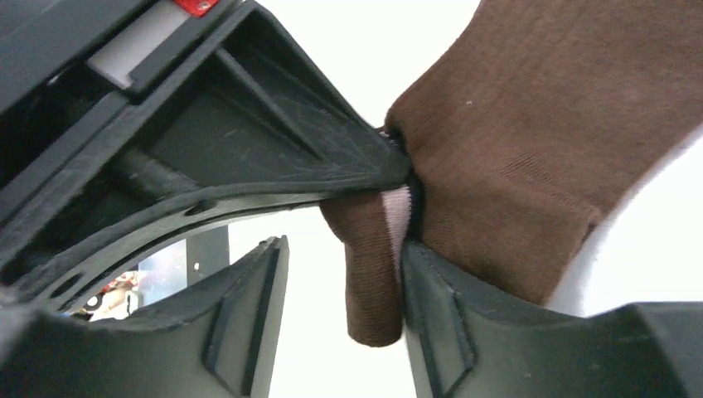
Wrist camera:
Question: How much reach is still needed along the approach axis to get level with the brown fabric at (555, 103)? Roughly is fine. Say it as you would aloud.
Answer: One centimetre.

Question: teleop check: sideways distance from claw to the brown fabric at (555, 103)? Roughly is fine. Say it as you would aloud.
Answer: Right by seven centimetres.

